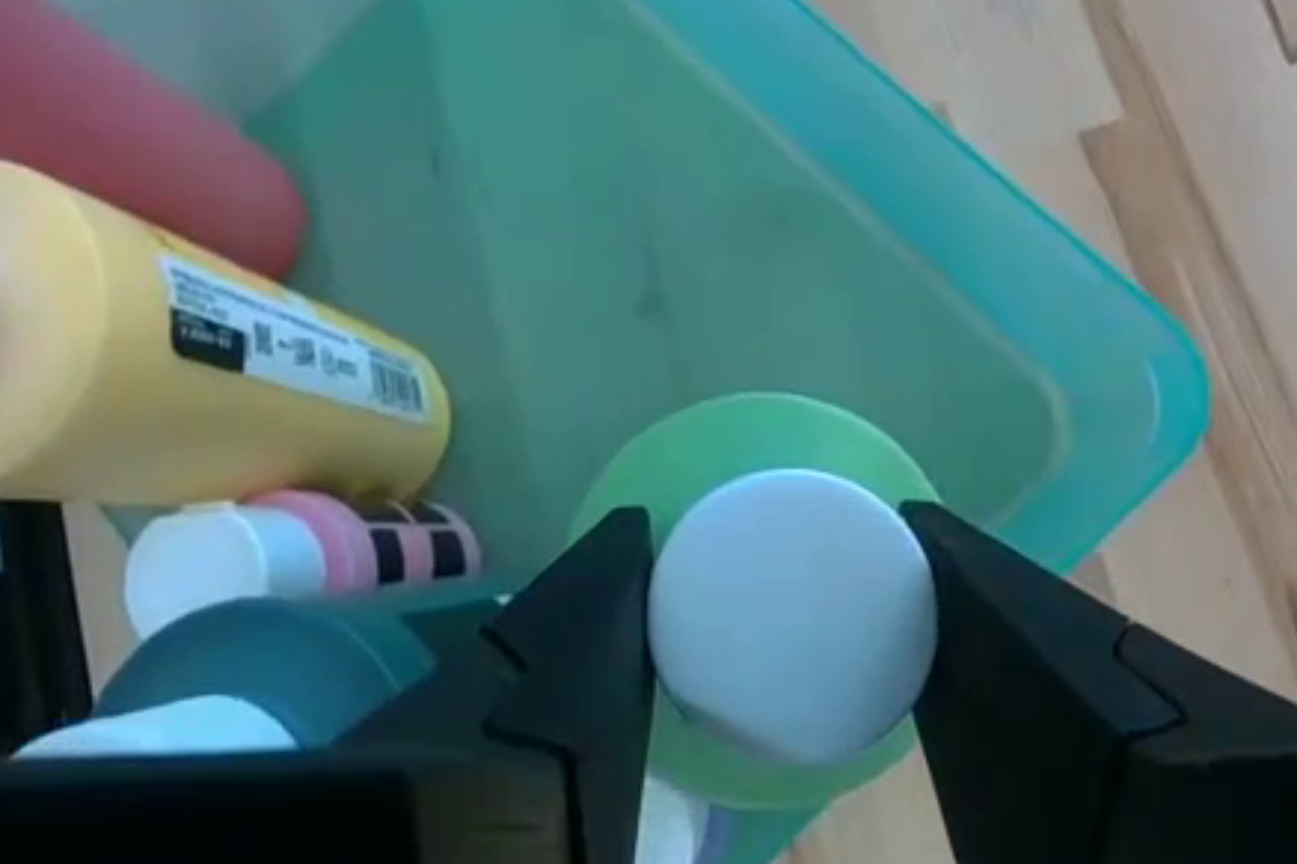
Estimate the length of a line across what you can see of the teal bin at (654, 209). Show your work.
Actual size ≈ 14.9 cm
Opposite edges: (455, 415), (805, 7)
Apparent size = √((805 - 455)² + (415 - 7)²) = 538 px
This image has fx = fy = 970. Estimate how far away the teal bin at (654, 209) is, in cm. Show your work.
Depth = focal length × actual size / apparent size = 970 × 14.9 / 538 = 26.9 cm
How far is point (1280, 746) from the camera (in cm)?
5.7
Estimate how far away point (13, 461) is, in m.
0.132
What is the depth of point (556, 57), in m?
0.277
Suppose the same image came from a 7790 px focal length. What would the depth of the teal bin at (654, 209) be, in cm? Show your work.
Depth = focal length × actual size / apparent size = 7790 × 14.9 / 538 = 215.7 cm
